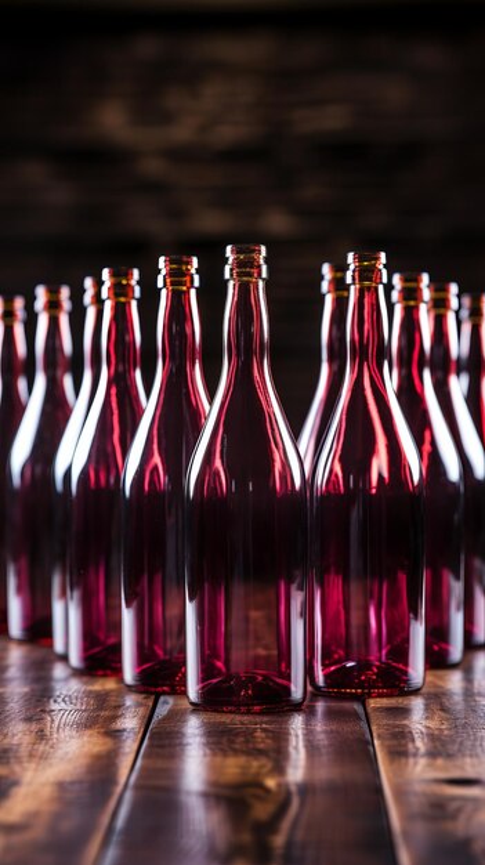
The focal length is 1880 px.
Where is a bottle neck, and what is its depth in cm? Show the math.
Pixel: (409, 346)
Opposite edges: (409, 386), (411, 304)
Span in the image = sqrt((411 - 409)**2 + (386 - 304)**2) = 82 px
True span ~ 6.1 cm
Depth = focal length * true span / span in the image = 1880 * 6.1 / 82 = 139.9 cm
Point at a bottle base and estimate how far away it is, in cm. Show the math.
Pixel: (246, 694)
Opposite edges: (188, 694), (304, 695)
Span in the image = sqrt((304 - 188)**2 + (695 - 694)**2) = 116 px
True span ~ 7.6 cm
Depth = focal length * true span / span in the image = 1880 * 7.6 / 116 = 123.2 cm
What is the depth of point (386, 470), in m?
1.309
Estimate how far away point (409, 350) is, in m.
1.421
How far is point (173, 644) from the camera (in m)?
1.315
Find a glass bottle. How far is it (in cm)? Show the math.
Pixel: (248, 523)
Opposite edges: (248, 245), (248, 709)
Span in the image = 709 - 245 = 464 px
True span ~ 30.7 cm
Depth = focal length * true span / span in the image = 1880 * 30.7 / 464 = 124.4 cm
